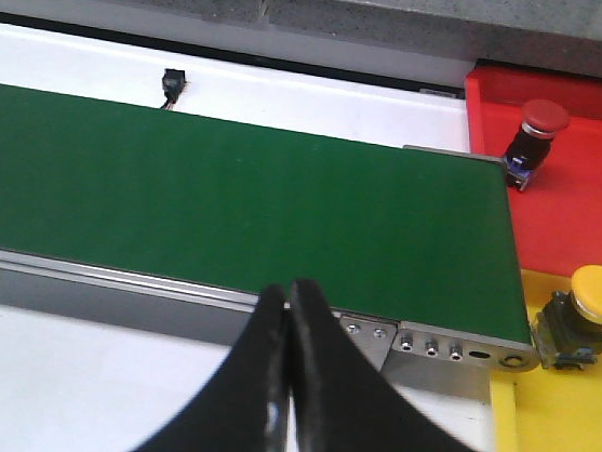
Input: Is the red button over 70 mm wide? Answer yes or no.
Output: No
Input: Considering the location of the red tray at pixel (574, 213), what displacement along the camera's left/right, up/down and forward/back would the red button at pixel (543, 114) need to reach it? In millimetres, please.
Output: Right by 41 mm; down by 83 mm; forward by 30 mm
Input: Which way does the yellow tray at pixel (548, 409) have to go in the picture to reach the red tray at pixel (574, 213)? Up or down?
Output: Up
